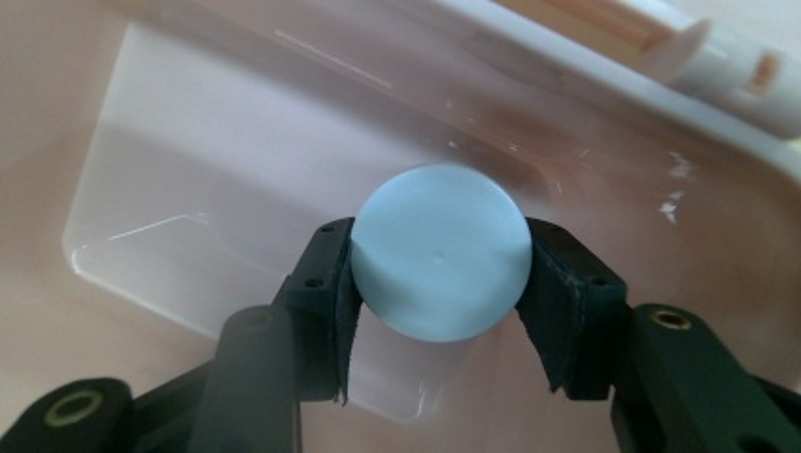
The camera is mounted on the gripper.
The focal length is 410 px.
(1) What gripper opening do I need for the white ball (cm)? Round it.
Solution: 4 cm
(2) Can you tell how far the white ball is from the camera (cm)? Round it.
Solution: 9 cm
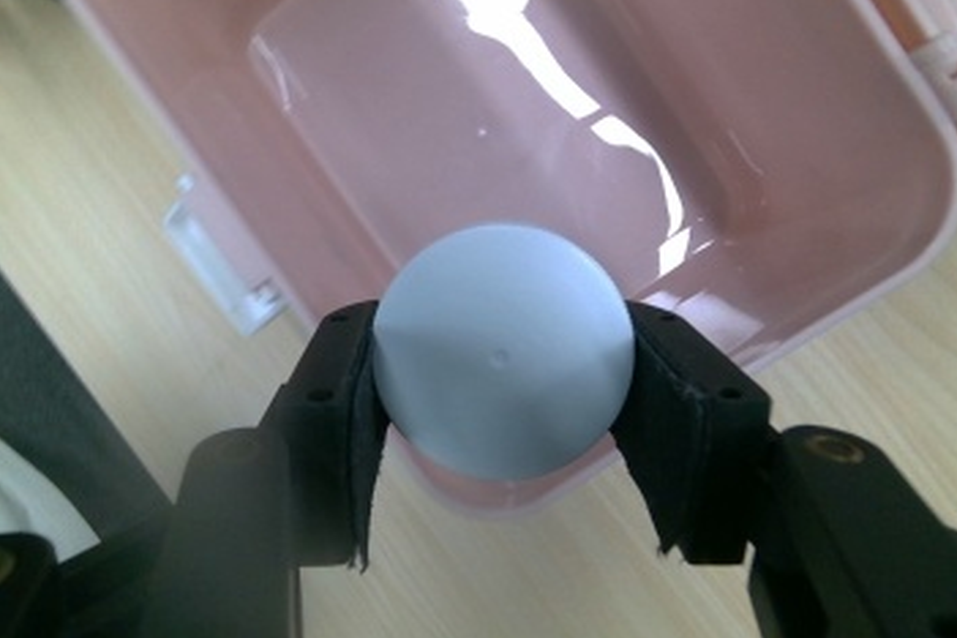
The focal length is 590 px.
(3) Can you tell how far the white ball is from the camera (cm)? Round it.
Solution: 9 cm
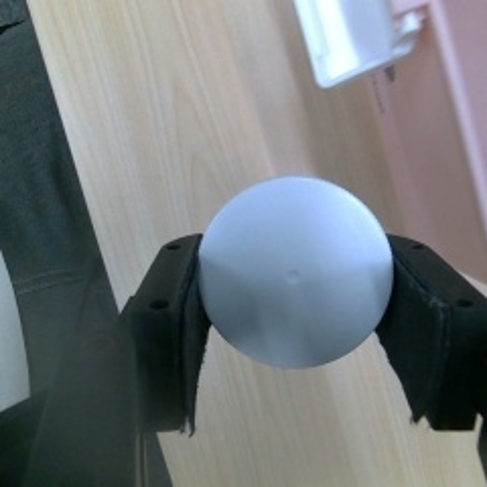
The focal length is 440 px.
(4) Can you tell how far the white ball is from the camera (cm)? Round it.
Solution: 9 cm
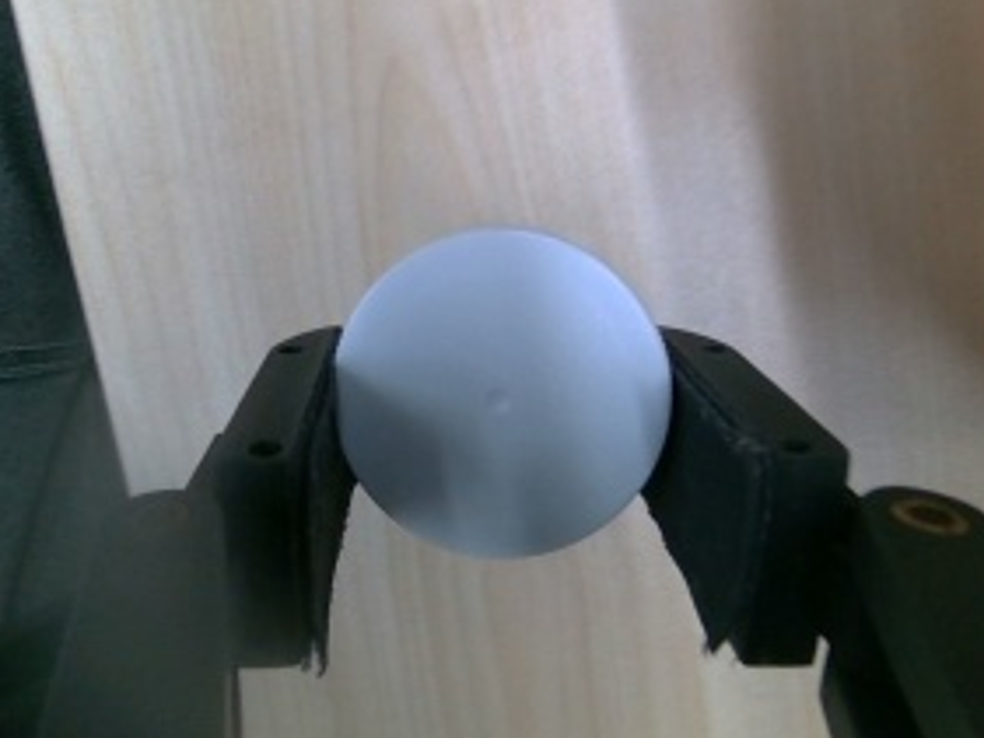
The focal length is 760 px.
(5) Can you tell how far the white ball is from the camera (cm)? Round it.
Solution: 9 cm
